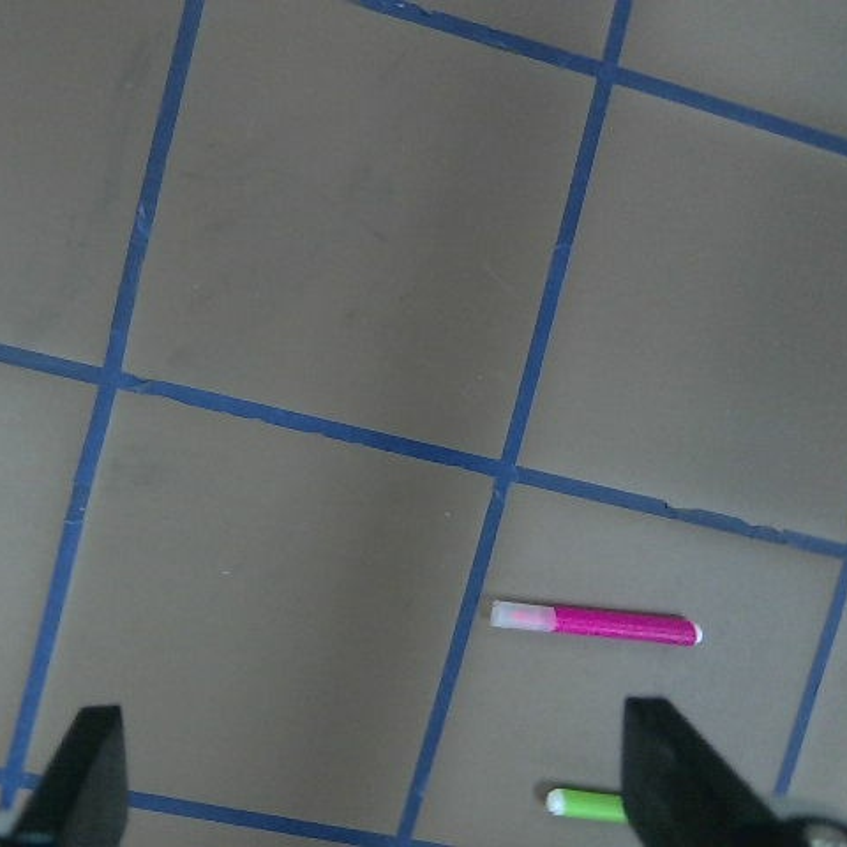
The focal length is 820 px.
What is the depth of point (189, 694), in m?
0.483
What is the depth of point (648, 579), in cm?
50.8
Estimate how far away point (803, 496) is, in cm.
51.5
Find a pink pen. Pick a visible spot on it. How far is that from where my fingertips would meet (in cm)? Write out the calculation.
Where the fingertips would meet: pixel (367, 719), depth ~ 16.0 cm
Pink pen: pixel (509, 616), depth ~ 49.4 cm
Ahead = object depth - fingertip depth = 49.4 - 16.0 = 33.4 cm
Right of the fingertips ~ 11.0 cm
Down from the fingertips ~ 5.9 cm
Straight-line distance = sqrt(ahead**2 + right**2 + down**2) = sqrt(33.4**2 + 11.0**2 + 5.9**2) = 35.7 cm
